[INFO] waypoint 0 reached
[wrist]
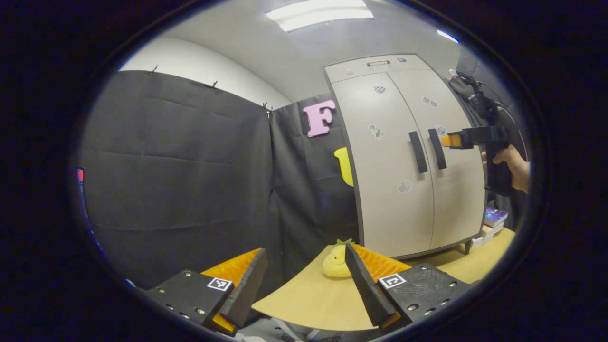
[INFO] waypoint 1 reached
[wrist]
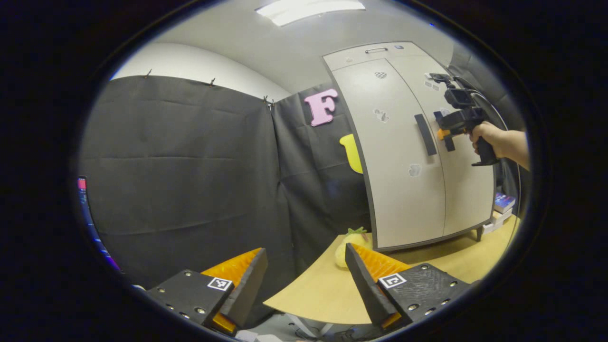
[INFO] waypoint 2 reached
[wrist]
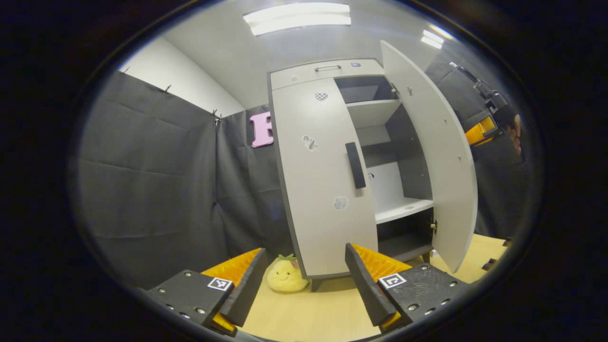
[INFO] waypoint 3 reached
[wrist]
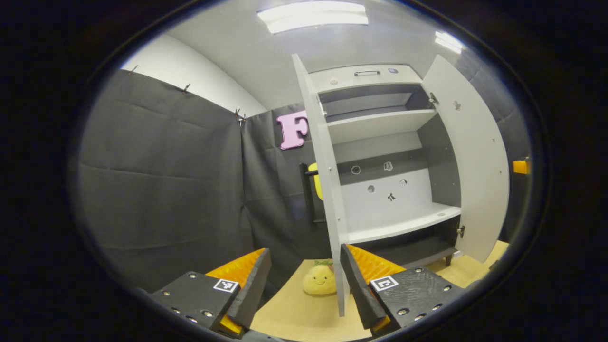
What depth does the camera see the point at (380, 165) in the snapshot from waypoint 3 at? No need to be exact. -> I'd estimate 26 inches.
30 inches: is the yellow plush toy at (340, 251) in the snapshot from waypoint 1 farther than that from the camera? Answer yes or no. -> No.
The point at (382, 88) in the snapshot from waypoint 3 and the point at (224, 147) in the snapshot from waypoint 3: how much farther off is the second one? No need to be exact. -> Around 18 inches deeper.
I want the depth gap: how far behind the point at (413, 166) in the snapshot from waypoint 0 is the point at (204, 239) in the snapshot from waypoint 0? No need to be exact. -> 7 inches farther.
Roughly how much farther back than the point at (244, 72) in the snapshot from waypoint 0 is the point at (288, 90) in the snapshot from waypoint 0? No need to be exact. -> Around 32 inches deeper.
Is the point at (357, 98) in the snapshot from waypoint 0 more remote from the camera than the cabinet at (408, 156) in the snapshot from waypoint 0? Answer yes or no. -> Yes.
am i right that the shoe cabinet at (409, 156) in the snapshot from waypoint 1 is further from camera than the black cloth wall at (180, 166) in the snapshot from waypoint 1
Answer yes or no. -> No.
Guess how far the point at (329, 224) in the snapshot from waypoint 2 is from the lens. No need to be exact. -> 17 inches.
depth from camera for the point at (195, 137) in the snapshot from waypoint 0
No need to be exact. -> The camera is 26 inches from the point at (195, 137) in the snapshot from waypoint 0.
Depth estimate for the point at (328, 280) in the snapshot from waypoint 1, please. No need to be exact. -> The camera is 18 inches from the point at (328, 280) in the snapshot from waypoint 1.
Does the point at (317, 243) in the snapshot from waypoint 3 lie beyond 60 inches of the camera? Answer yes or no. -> No.
